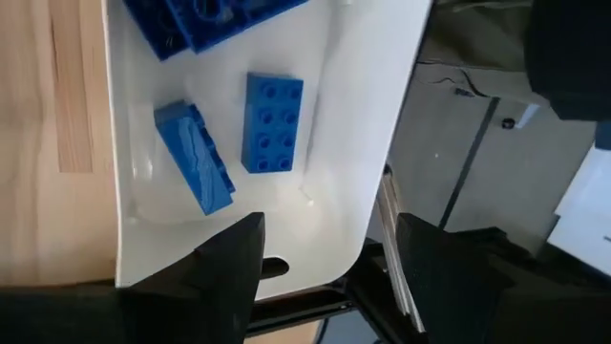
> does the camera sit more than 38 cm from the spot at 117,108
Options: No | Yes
No
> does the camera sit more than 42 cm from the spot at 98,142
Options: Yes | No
No
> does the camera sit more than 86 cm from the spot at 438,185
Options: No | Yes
Yes
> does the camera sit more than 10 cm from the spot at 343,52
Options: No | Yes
Yes
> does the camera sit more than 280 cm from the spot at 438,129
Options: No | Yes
No
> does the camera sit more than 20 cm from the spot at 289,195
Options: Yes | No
Yes
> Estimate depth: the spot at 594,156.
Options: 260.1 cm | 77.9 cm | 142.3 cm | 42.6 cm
260.1 cm
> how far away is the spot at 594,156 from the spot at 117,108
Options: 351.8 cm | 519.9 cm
351.8 cm
